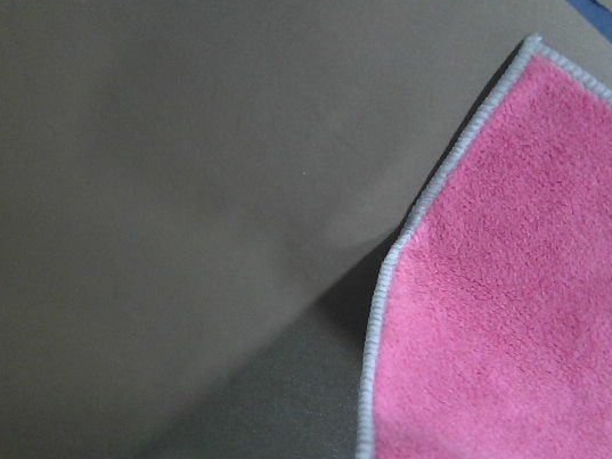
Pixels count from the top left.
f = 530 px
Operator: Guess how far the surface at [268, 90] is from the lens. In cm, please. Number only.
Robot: 22.7
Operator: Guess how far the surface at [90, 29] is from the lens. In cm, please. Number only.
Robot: 22.0
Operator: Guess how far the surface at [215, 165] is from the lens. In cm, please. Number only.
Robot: 23.0
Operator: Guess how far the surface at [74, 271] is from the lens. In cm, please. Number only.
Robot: 23.2
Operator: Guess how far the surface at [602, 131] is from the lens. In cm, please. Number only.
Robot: 23.4
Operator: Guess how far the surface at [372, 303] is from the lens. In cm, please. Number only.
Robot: 23.9
